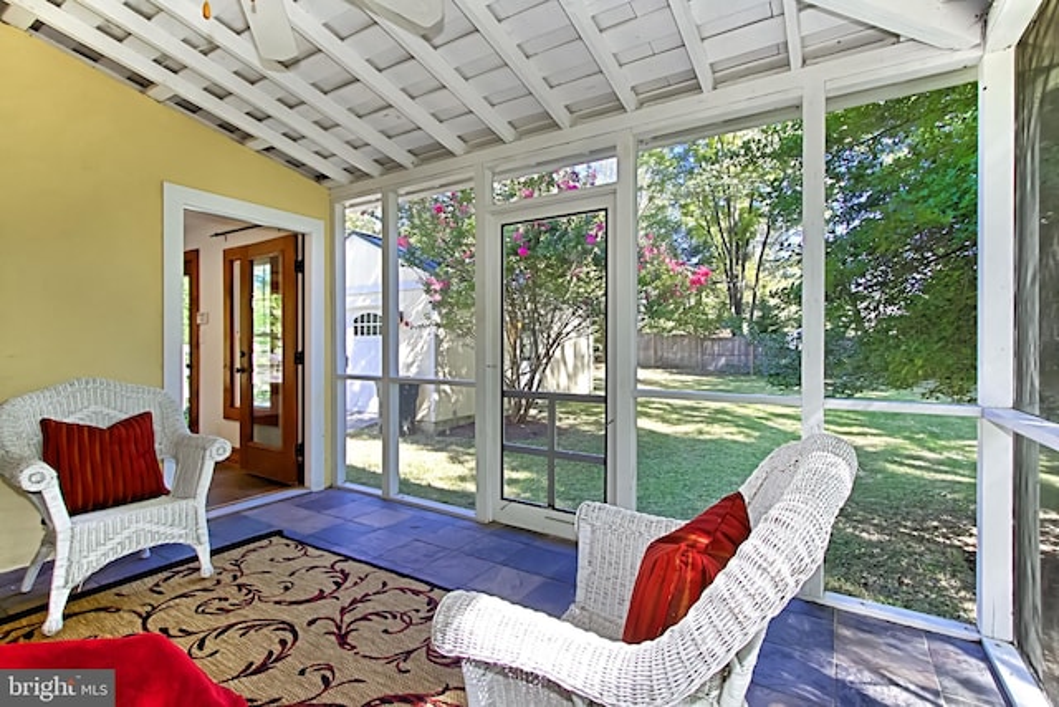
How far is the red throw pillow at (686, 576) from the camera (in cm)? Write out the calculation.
Endpoints: (741, 494), (622, 640)
Real span ≈ 39.1 cm
Apparent span = sqrt((741 - 622)^2 + (640 - 494)^2) = 188 px
Focal length ≈ 540 px
Depth = focal length * real span / apparent span = 540 * 39.1 / 188 = 112.3 cm
